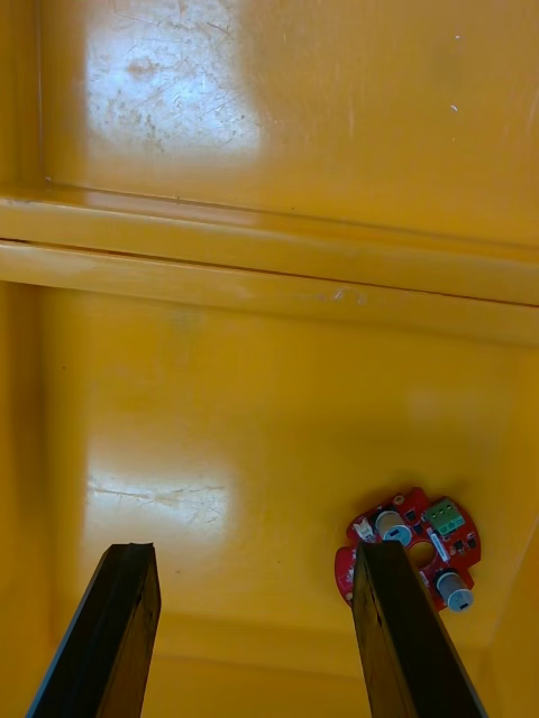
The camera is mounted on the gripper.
the spot at pixel (164, 114) distance to camera	20.7 centimetres
the spot at pixel (94, 438) distance to camera	26.0 centimetres
the spot at pixel (487, 229) distance to camera	21.6 centimetres
the spot at pixel (293, 650) distance to camera	30.3 centimetres
the spot at pixel (146, 380) distance to camera	24.7 centimetres
